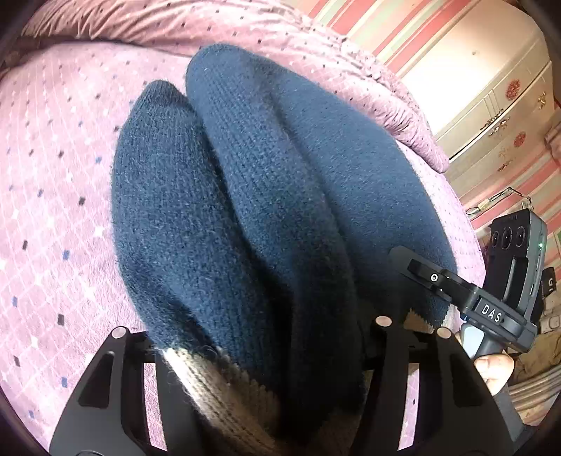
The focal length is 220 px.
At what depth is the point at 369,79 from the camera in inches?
20.00

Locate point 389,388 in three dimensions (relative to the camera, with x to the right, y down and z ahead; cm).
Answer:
(3.1, 4.6, 4.3)

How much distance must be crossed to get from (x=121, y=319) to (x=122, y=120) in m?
0.21

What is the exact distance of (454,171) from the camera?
1.31 metres

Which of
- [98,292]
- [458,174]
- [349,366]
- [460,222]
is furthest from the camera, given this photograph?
[458,174]

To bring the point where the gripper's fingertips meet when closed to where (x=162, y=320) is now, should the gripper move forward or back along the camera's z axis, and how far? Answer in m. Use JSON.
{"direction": "back", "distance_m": 0.069}

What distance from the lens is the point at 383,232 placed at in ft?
0.48

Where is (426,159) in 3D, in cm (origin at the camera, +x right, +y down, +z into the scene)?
(60.8, -27.6, 72.7)

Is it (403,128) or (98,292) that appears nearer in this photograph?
(98,292)

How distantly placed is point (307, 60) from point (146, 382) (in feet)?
1.79

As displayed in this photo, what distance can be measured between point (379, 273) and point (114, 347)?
0.15m

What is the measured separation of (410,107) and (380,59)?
818 mm

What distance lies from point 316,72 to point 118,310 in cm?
51.3

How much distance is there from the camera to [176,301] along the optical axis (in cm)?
6.6

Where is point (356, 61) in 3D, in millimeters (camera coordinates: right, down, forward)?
(237, -509, 504)

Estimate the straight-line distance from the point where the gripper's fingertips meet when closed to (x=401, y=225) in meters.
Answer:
0.10

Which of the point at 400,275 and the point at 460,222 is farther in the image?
the point at 460,222

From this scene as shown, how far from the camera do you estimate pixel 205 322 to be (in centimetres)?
6.4

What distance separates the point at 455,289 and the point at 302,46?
49.9 centimetres

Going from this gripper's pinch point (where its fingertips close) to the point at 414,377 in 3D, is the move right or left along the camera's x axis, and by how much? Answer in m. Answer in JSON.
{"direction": "right", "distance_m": 0.182}

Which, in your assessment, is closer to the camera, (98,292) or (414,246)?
(98,292)

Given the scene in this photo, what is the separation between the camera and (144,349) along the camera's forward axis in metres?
0.06

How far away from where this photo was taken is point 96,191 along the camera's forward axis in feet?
0.45

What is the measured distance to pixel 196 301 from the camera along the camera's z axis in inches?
2.59

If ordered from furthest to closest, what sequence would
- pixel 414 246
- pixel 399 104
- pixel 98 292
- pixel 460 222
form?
pixel 460 222, pixel 399 104, pixel 414 246, pixel 98 292

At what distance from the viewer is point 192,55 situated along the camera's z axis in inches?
11.81

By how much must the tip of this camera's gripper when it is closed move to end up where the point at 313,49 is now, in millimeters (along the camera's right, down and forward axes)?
(76, -431, 236)
